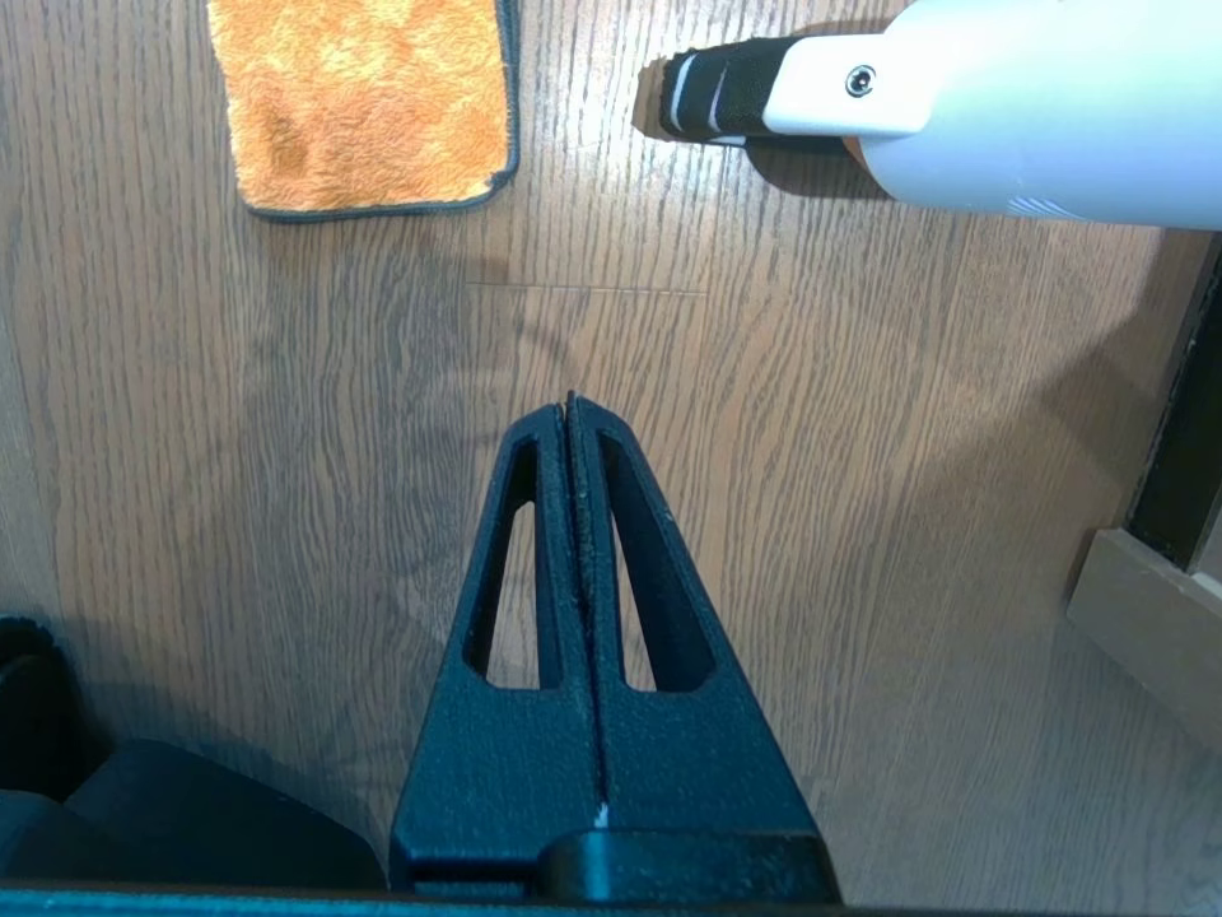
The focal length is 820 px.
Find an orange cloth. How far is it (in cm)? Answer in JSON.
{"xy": [362, 102], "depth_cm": 39.3}
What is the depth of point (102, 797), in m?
0.471
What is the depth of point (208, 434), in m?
0.464
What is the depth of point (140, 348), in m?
0.447
